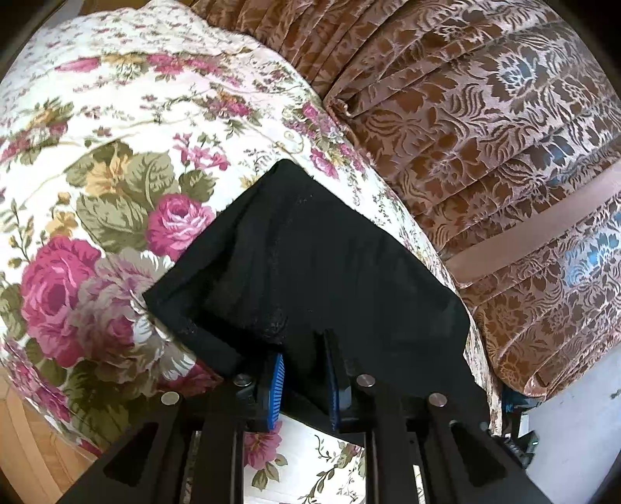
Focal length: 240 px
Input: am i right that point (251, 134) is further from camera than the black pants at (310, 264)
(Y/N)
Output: Y
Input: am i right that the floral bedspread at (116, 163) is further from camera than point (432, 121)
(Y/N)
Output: N
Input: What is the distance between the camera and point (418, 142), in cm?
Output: 41.7 centimeters
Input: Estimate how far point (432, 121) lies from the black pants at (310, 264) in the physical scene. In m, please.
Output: 0.445 meters
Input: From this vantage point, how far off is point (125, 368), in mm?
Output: 84 millimeters
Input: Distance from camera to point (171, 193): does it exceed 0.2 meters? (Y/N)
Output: N
